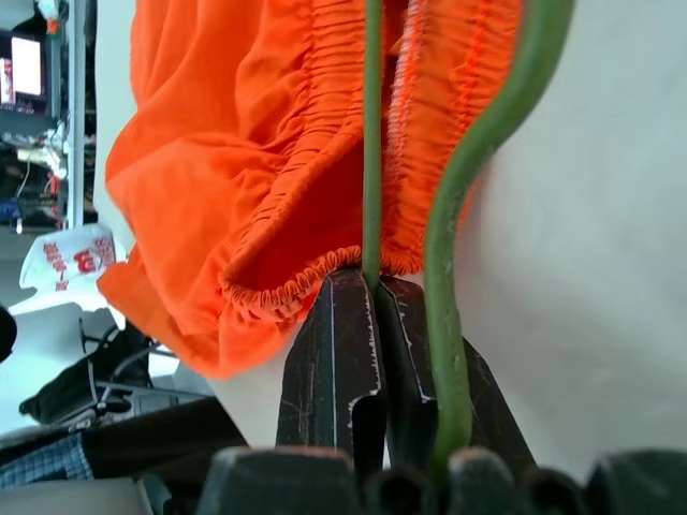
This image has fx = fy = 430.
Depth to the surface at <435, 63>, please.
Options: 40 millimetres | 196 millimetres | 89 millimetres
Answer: 89 millimetres
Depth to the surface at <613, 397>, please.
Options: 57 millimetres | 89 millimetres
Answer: 89 millimetres
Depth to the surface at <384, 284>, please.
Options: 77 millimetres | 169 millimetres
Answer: 77 millimetres
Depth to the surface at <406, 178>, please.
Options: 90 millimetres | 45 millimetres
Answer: 90 millimetres
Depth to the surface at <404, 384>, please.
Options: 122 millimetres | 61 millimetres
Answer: 61 millimetres
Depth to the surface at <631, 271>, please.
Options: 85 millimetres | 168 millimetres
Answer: 85 millimetres
